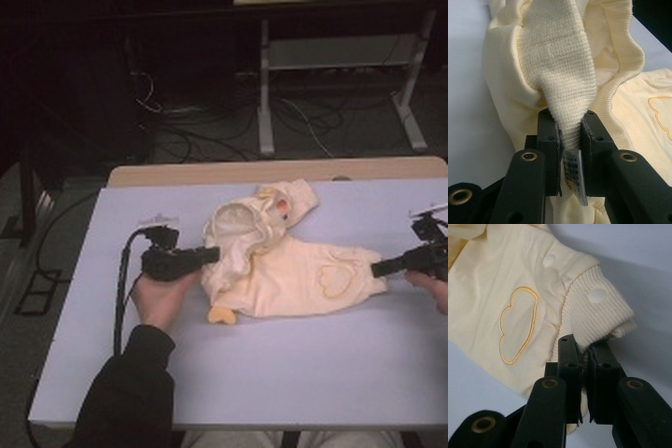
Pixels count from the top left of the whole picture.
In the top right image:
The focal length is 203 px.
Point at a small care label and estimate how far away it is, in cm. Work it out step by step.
Position in the image: (573, 176)
Endpoints: (571, 149), (576, 197)
Apparent size = √((576 − 571)² + (197 − 149)²) = 48 px
Real size ≈ 2.1 cm
Distance = focal length × real size ÷ apparent size = 203 × 2.1 ÷ 48 = 8.9 cm
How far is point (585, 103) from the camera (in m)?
0.105
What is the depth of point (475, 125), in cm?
16.3
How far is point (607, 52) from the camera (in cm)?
16.3
